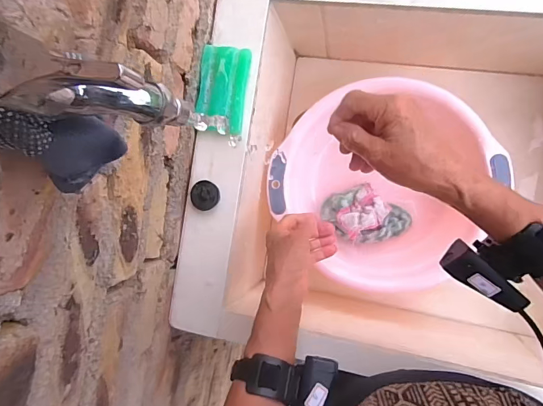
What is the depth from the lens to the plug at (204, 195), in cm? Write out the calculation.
Opposite edges: (204, 179), (204, 211)
Real span parallel to the image plane: about 4.0 cm
Apparent span = 211 - 179 = 32 px
Focal length: about 390 px
Depth = focal length * real span / apparent span = 390 * 4.0 / 32 = 48.8 cm
